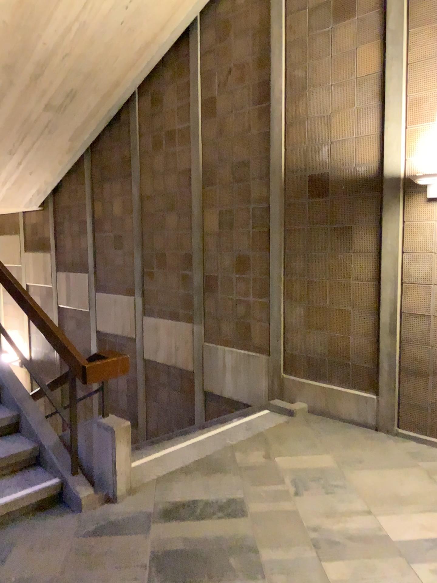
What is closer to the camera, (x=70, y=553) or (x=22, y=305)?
(x=70, y=553)

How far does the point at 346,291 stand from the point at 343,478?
5.58 feet

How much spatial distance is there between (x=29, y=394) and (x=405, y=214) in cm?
327

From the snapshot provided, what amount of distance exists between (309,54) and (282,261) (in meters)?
1.98

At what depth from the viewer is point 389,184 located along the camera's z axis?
410 centimetres

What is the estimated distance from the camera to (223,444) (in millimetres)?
4059

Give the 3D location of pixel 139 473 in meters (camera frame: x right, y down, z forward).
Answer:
(-0.56, 1.34, 3.44)

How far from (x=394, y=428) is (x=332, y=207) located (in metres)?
2.04

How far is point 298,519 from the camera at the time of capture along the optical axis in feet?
9.60

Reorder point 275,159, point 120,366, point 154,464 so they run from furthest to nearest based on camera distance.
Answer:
point 275,159 > point 154,464 > point 120,366

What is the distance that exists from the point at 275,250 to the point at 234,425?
178 centimetres

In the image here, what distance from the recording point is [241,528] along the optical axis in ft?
9.30

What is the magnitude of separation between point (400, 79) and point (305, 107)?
95 cm

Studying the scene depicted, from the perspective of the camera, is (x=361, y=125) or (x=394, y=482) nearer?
(x=394, y=482)

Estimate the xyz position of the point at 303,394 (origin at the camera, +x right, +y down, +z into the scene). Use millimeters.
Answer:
(861, 1101, 4895)

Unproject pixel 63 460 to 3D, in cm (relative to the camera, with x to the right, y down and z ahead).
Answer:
(-104, 118, 328)

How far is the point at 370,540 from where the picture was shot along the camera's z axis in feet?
8.91

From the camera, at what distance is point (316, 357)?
15.6 ft

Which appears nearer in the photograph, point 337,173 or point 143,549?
point 143,549

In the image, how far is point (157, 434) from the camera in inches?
195

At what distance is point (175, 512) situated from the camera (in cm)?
301

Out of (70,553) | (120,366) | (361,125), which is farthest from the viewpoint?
(361,125)

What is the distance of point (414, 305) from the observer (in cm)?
404
